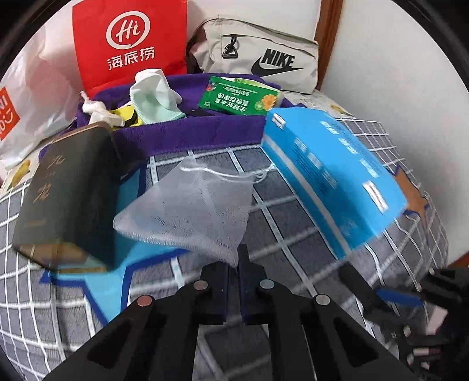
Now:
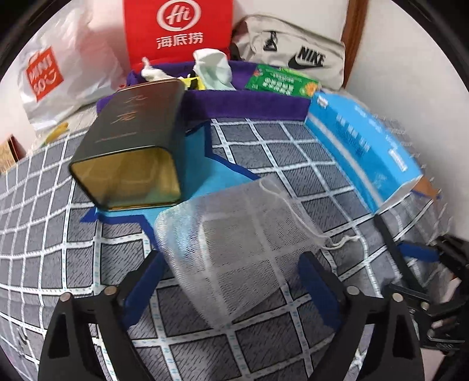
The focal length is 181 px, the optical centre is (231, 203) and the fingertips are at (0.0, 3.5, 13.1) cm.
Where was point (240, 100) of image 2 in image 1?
[178, 132]
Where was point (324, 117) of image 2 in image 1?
[281, 140]
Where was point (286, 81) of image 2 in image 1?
[241, 94]
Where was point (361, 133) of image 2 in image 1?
[325, 163]
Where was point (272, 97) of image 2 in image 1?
[217, 122]
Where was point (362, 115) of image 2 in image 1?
[331, 132]
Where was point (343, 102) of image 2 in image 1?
[306, 116]
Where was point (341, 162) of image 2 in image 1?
[302, 196]
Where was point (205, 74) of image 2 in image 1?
[143, 102]
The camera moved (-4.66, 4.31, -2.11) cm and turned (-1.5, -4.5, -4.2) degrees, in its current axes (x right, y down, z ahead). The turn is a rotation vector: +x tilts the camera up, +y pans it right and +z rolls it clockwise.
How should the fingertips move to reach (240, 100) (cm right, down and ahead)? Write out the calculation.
In image 1: (178, 132)
Lens distortion: too large to triangulate
Depth ≈ 19.0 cm
Right of the camera ≈ 1.0 cm
Down from the camera ≈ -12.3 cm
From the fingertips = (right, down, depth) - fingertips = (1.0, -12.3, 19.0) - (0.0, 3.5, 13.1) = (1.0, -15.8, 5.9) cm
Between the fingers? no
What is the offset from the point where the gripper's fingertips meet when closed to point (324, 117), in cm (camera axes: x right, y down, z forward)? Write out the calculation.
In image 1: (281, 140)
Lens distortion: too large to triangulate
Depth ≈ 18.0 cm
Right of the camera ≈ 11.3 cm
Down from the camera ≈ -10.5 cm
From the fingertips = (right, down, depth) - fingertips = (11.3, -10.5, 18.0) - (0.0, 3.5, 13.1) = (11.3, -14.0, 4.9) cm
Between the fingers? no
